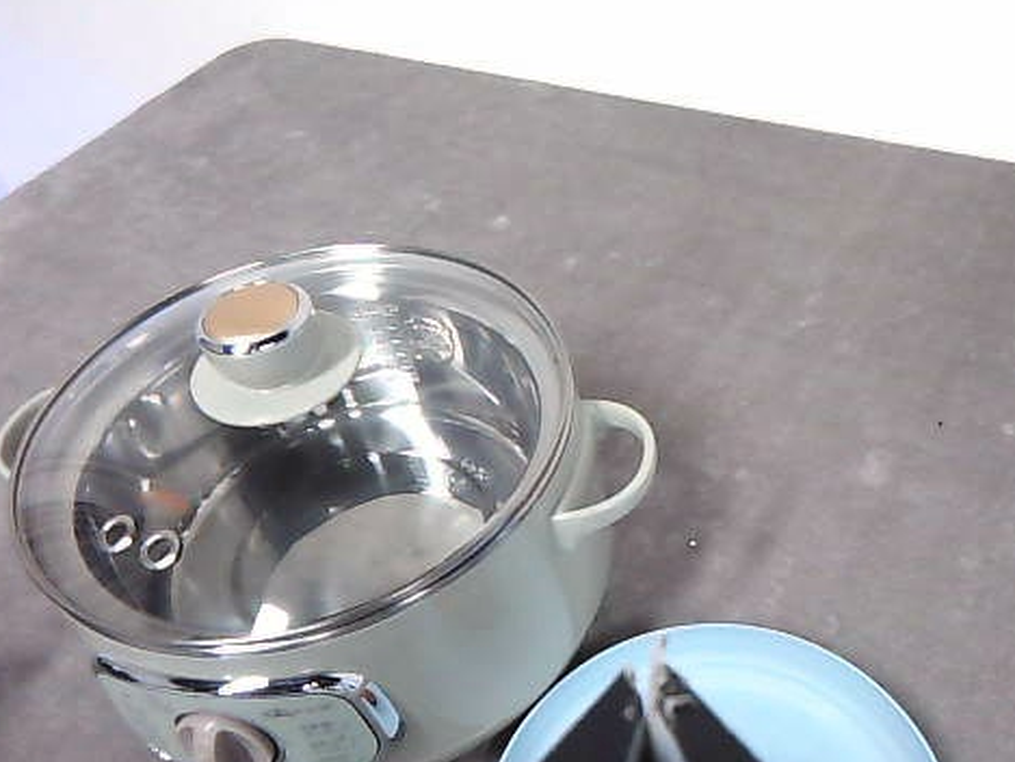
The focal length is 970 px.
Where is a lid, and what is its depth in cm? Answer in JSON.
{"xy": [265, 524], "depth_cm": 52.3}
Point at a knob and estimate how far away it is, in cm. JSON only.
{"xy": [226, 747], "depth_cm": 38.8}
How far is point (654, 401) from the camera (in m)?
0.609
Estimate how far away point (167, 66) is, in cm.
109.5
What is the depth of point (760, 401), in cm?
60.1
